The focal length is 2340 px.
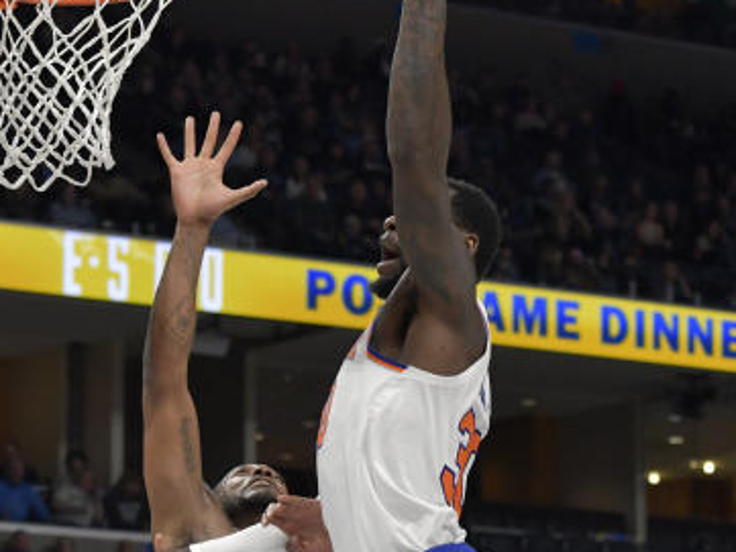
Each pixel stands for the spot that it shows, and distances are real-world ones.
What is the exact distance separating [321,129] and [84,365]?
3957 millimetres

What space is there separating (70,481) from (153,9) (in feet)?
45.9

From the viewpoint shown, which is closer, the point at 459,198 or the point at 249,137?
the point at 459,198

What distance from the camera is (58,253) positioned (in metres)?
22.1

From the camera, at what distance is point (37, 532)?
23.3 metres

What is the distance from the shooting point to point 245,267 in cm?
2332

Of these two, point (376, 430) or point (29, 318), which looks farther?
point (29, 318)

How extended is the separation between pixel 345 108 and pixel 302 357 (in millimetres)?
3066

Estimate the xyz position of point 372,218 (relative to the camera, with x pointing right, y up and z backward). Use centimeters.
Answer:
(5, 62, -2563)

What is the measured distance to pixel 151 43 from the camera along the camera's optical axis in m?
27.3

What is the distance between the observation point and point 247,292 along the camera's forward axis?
76.4ft

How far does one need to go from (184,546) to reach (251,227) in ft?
61.9

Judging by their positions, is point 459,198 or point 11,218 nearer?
point 459,198

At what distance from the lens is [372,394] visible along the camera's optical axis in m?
5.38

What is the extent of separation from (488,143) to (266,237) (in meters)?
5.27

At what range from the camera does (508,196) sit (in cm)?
2844

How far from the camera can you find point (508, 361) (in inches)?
1121

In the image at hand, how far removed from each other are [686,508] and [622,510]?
502 centimetres

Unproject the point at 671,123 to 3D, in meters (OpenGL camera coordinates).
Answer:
(4.16, 2.09, -32.12)

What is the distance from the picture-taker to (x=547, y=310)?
971 inches

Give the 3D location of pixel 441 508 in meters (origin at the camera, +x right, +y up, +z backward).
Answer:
(0.17, -0.54, -5.38)

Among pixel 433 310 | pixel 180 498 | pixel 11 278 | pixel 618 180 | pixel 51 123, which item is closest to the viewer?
pixel 433 310

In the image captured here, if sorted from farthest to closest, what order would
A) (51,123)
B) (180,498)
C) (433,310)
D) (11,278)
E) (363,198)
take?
(363,198), (11,278), (51,123), (180,498), (433,310)
